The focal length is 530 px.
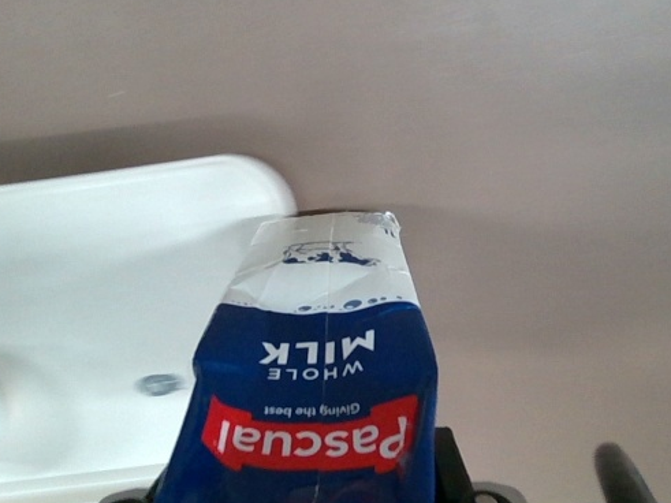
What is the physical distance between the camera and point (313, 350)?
144 mm

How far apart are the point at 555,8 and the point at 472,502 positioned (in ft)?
0.84

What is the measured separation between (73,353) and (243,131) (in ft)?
0.57

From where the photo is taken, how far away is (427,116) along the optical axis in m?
0.29

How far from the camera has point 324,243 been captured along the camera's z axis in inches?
8.12

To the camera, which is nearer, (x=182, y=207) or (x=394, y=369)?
(x=394, y=369)

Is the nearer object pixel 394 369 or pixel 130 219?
pixel 394 369

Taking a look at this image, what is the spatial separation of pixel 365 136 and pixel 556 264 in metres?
0.14

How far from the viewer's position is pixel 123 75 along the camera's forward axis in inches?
11.13

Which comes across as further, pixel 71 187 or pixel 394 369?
pixel 71 187

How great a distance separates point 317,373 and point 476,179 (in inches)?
7.80

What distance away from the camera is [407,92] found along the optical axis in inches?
11.23

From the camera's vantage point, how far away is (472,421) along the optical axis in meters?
0.35

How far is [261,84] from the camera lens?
0.28 meters

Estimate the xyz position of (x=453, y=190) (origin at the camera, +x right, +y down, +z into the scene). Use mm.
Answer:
(68, -35, 303)

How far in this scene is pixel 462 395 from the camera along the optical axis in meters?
0.35

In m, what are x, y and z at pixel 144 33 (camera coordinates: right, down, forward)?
(-0.099, -0.113, 0.276)

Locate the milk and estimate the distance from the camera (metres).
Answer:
[317, 406], 0.129 metres
